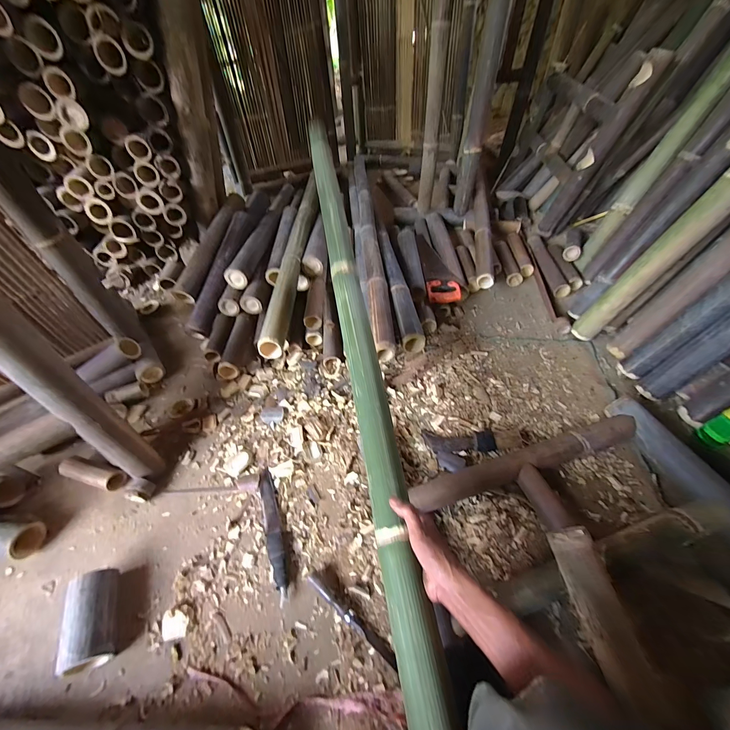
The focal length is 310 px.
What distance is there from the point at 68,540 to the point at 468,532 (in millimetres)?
881

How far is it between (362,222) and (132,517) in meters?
1.196

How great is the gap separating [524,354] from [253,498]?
863mm

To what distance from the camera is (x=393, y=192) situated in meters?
1.710

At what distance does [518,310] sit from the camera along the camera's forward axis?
43.69 inches

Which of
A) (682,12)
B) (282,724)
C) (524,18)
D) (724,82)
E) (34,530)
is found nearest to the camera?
(282,724)

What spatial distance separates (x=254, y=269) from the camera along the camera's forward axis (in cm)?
108.1

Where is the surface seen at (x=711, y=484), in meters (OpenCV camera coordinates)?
(0.701, 0.241, 0.634)

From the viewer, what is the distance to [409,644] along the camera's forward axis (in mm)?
412

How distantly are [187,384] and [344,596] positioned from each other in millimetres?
732

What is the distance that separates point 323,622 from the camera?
23.12 inches

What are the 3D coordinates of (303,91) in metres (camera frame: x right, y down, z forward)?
(-0.321, -1.421, 1.625)

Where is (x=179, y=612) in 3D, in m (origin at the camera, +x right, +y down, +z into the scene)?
(-0.355, 0.472, 0.599)

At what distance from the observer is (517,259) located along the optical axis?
1.223 m

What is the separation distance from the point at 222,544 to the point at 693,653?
0.875 metres

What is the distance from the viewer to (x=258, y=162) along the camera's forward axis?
5.797 ft

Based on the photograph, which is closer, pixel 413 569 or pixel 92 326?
pixel 413 569

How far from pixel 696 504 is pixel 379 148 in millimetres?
2280

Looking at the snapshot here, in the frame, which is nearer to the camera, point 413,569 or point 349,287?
point 413,569

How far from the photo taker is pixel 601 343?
96.7 cm

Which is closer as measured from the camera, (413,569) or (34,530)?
(413,569)

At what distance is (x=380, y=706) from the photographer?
0.503 metres

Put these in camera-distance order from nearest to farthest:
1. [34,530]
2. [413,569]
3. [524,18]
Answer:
1. [413,569]
2. [34,530]
3. [524,18]
